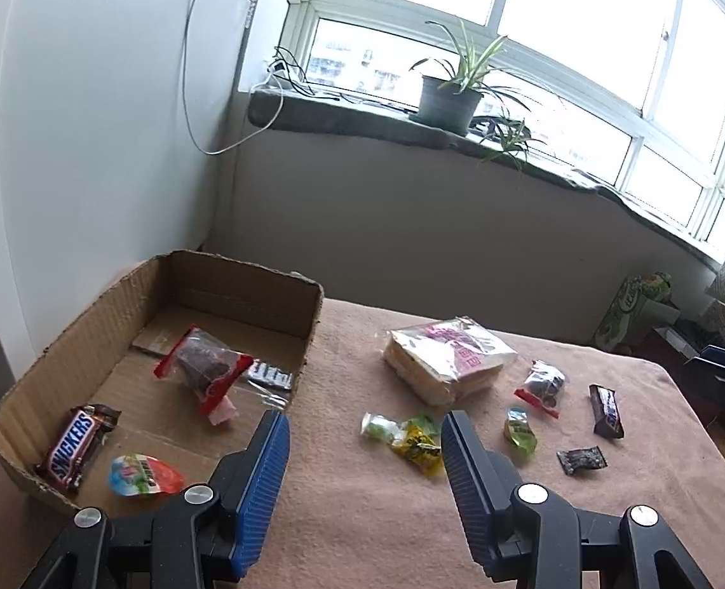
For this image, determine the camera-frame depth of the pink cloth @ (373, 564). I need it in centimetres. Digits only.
20.0

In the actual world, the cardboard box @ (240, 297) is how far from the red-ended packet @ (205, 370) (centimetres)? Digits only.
11.7

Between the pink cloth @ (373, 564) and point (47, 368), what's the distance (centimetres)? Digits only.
25.0

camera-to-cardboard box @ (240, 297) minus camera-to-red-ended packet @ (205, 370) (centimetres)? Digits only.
10.6

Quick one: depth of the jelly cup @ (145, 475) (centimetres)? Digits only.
18.5

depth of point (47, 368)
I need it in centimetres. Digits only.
19.5

